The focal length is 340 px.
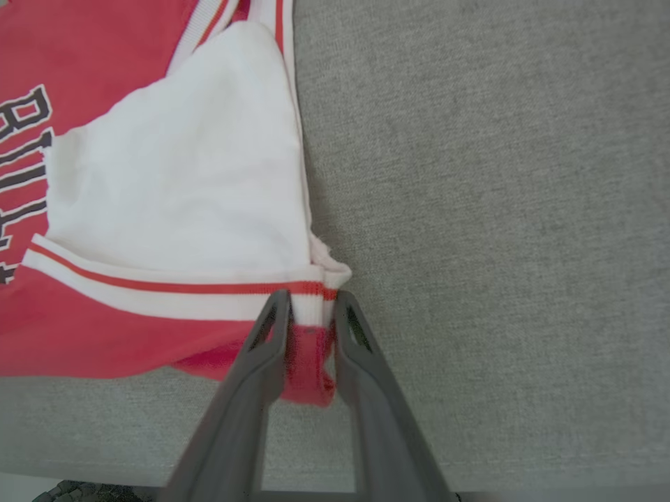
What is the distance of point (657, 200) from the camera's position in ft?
0.37

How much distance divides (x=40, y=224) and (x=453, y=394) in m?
0.20

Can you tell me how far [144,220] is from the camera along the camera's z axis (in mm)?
138

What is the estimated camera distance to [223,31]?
135 mm

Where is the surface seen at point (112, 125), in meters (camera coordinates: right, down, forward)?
(-0.100, -0.056, 0.147)

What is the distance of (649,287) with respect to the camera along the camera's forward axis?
0.372 feet

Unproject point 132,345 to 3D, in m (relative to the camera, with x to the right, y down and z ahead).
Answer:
(-0.085, 0.040, 0.138)

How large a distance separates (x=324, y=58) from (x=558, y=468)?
0.582ft

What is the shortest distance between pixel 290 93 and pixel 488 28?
0.249 feet

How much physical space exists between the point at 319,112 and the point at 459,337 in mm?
101

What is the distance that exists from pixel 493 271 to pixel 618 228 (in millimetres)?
41

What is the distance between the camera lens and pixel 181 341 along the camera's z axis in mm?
132

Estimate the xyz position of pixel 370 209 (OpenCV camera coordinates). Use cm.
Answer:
(1.3, -1.5, 13.0)

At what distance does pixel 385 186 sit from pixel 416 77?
4.3cm

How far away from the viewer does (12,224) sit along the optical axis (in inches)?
6.48

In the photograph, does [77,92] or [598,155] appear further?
[77,92]

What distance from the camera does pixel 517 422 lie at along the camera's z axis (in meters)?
0.12

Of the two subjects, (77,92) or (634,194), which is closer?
(634,194)

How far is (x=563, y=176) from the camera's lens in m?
0.12

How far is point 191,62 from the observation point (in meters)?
0.14
